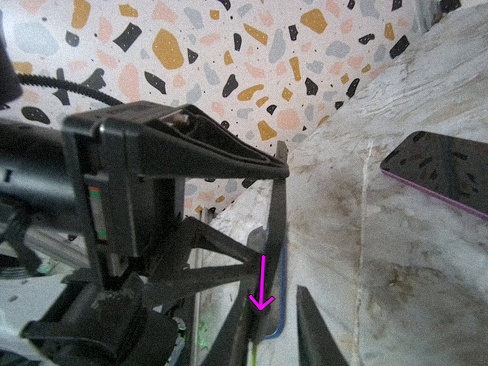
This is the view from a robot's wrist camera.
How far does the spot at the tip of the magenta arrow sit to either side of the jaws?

0.6 centimeters left, roughly.

